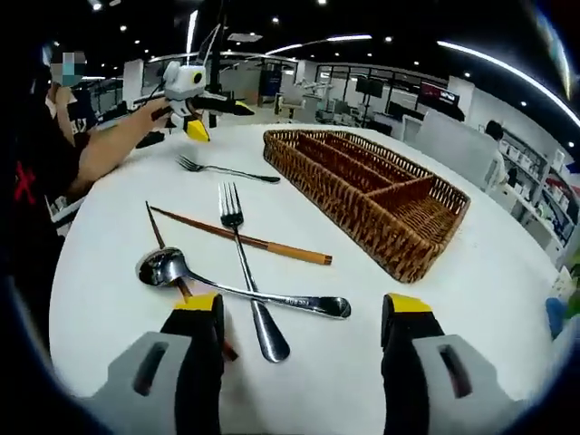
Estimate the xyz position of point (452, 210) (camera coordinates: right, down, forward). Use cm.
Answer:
(29.4, 0.1, 28.7)

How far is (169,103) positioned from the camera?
0.261 metres

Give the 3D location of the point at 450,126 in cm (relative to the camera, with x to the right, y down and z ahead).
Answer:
(76.3, -42.7, 68.3)

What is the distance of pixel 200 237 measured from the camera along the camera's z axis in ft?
0.580

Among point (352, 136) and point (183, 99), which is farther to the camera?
point (352, 136)

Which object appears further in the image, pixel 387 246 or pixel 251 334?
pixel 387 246

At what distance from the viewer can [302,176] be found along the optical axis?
263 millimetres

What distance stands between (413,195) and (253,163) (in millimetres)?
288

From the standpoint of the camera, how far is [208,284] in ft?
0.443

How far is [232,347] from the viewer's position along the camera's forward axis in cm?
9.9

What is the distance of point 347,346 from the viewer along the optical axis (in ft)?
0.367

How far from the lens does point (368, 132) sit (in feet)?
2.788

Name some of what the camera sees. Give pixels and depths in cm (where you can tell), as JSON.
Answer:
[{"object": "white table", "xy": [118, 245]}, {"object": "brown wicker tray", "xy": [426, 245], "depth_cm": 13.4}, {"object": "spoon", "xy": [227, 288], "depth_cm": 13.5}, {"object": "fork", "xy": [233, 219], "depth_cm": 20.0}]

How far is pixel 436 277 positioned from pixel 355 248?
10.8 centimetres

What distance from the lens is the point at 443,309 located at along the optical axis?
137mm

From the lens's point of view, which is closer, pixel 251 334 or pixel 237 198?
pixel 251 334

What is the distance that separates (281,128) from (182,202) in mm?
499

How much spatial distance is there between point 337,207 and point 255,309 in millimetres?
140
